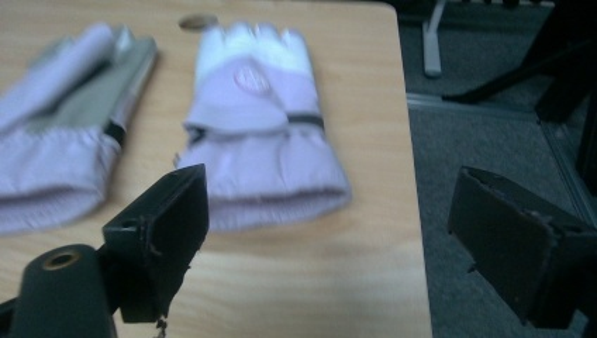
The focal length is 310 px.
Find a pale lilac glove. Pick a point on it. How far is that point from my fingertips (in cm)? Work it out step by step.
Where the fingertips would meet: pixel (322, 186), depth: about 11.2 cm
Pale lilac glove: pixel (276, 178), depth: about 17.9 cm
Ahead = object depth - fingertip depth = 17.9 - 11.2 = 6.7 cm
Right of the fingertips: about -2.1 cm
Down from the fingertips: about -0.1 cm
Total distance = sqrt(ahead^2 + right^2 + down^2) = sqrt(6.7^2 + (-2.1)^2 + (-0.1)^2) = 7.0 cm
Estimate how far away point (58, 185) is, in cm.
18.5
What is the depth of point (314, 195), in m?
0.193
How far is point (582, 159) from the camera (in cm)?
98.7
